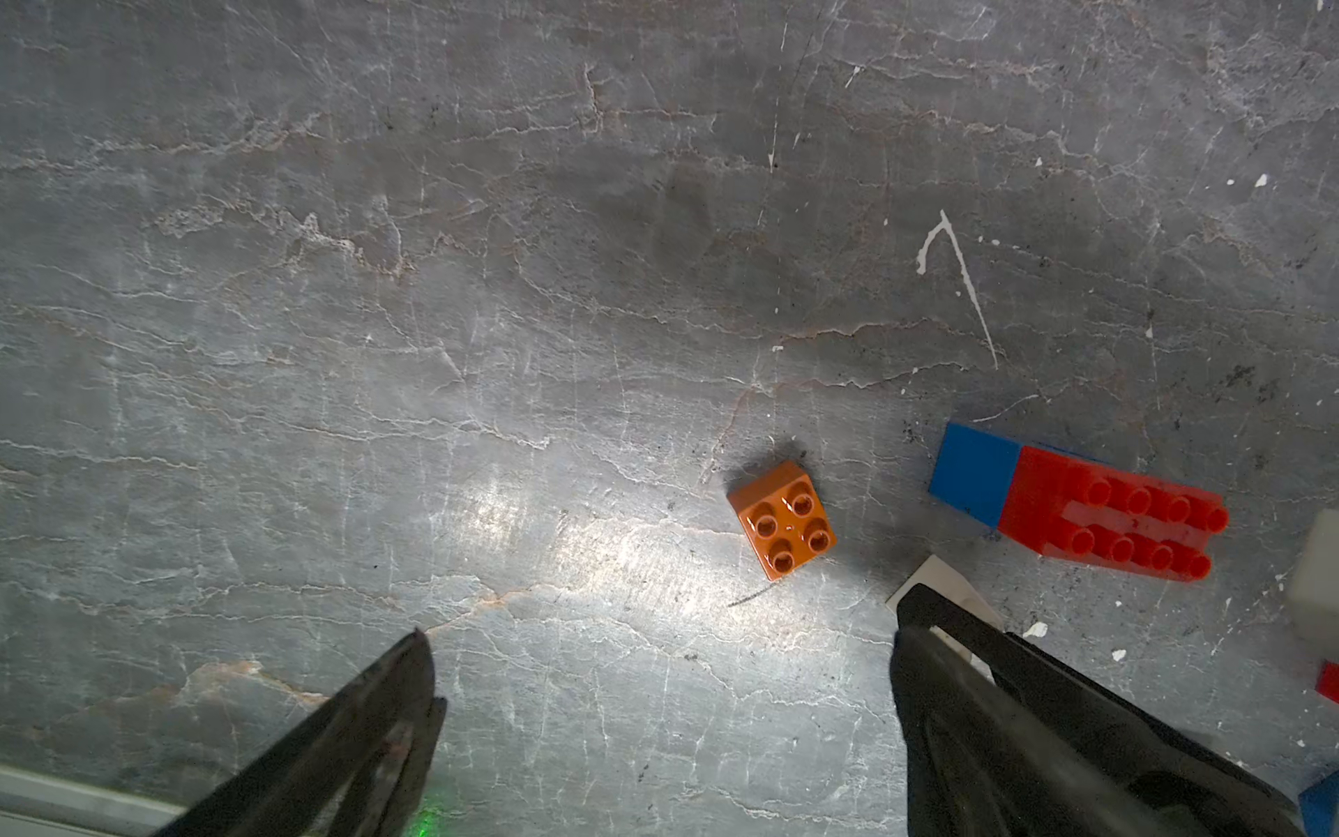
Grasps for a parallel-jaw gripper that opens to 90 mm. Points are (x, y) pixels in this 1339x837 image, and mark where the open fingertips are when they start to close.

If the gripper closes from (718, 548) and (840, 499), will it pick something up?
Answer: Yes

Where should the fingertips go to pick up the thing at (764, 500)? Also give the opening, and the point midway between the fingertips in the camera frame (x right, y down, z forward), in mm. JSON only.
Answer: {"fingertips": [[720, 545], [831, 482]], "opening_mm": 53, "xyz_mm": [45, 44, 198]}

